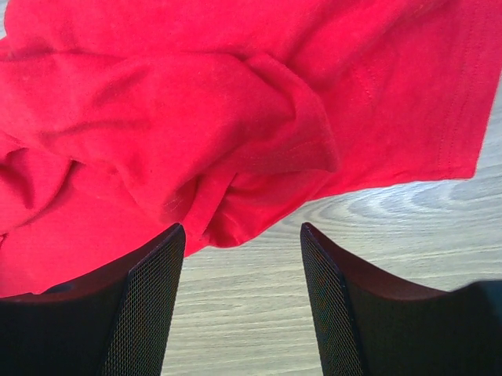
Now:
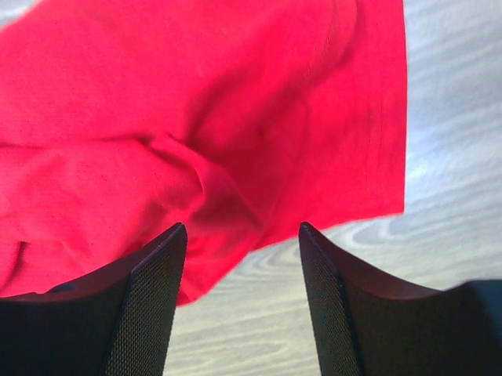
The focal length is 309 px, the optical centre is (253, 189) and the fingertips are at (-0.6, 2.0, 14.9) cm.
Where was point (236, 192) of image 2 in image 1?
[326, 126]
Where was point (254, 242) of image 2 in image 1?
[314, 191]
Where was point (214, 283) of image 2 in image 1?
[263, 228]
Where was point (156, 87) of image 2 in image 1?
[266, 0]
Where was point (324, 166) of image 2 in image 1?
[400, 118]
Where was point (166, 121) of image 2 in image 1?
[269, 38]
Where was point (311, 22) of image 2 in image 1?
out of view
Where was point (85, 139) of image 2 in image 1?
[173, 52]
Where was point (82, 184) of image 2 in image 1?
[161, 100]
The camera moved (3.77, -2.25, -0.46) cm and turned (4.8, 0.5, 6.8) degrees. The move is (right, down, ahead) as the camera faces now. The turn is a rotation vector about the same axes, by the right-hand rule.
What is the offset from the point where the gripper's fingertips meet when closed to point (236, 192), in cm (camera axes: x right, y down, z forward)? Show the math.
Same point in image 1: (326, 126)
Lens distortion: small
With the camera's turn undone = (326, 126) rotated by (-4.8, -0.5, -6.8) degrees = (316, 145)
Parallax in x = 316 - 236 = 80 px
Pixels from centre = 316 - 253 = 63 px
Depth = (focal length · move right - pixels from centre · move ahead) / parallax = (309 · 3.77 - 63 · (-0.46)) / 80 = (1164.93 - (-28.98)) / 80 = 1193.91 / 80 = 14.9 cm
Right of the camera = (x - centre x) · depth / focal length = (236 - 253) · 14.9 / 309 = -0.8 cm
Down from the camera = (y - centre y) · depth / focal length = (192 - 189) · 14.9 / 309 = 0.1 cm
Offset = (right, down, depth) - fingertips = (-0.8, 0.1, 14.9) - (-0.6, 2.0, 14.9) = (-0.2, -1.9, 0.0) cm
Between the fingers? maybe
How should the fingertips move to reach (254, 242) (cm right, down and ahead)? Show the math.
Same point in image 1: (314, 191)
Lens distortion: small
With the camera's turn undone = (314, 191) rotated by (-4.8, -0.5, -6.8) degrees = (313, 210)
Parallax in x = 313 - 254 = 59 px
Pixels from centre = 313 - 253 = 60 px
Depth = (focal length · move right - pixels from centre · move ahead) / parallax = (309 · 3.77 - 60 · (-0.46)) / 59 = (1164.93 - (-27.6)) / 59 = 1192.53 / 59 = 20.2 cm
Right of the camera = (x - centre x) · depth / focal length = (254 - 253) · 20.2 / 309 = 0.1 cm
Down from the camera = (y - centre y) · depth / focal length = (242 - 189) · 20.2 / 309 = 3.5 cm
Offset = (right, down, depth) - fingertips = (0.1, 3.5, 20.2) - (-0.6, 2.0, 14.9) = (0.7, 1.5, 5.3) cm
Between the fingers? no
